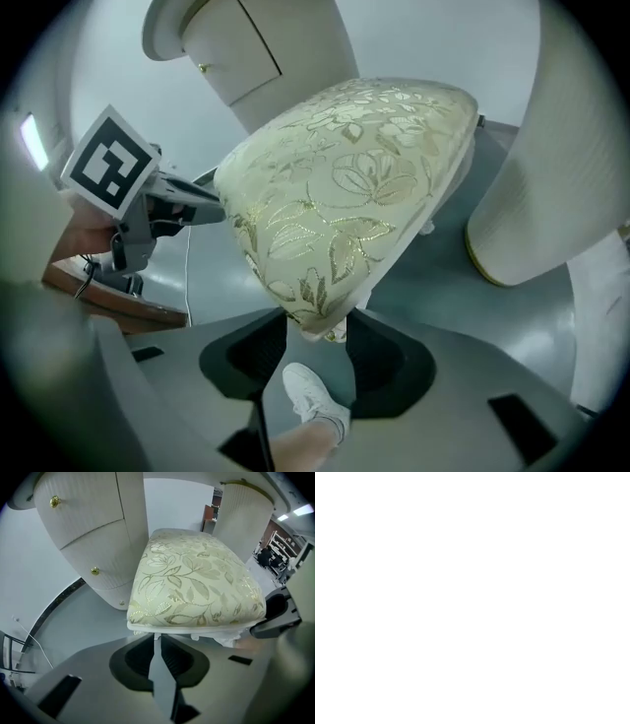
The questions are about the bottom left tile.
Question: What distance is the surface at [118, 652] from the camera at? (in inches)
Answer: 2.1

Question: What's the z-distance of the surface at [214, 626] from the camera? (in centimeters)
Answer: 10.2

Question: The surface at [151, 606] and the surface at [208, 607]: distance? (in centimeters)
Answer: 8.2

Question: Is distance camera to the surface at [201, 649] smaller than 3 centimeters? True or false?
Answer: false

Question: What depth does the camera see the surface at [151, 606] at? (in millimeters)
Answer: 110

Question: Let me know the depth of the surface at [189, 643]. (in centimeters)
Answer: 7.6

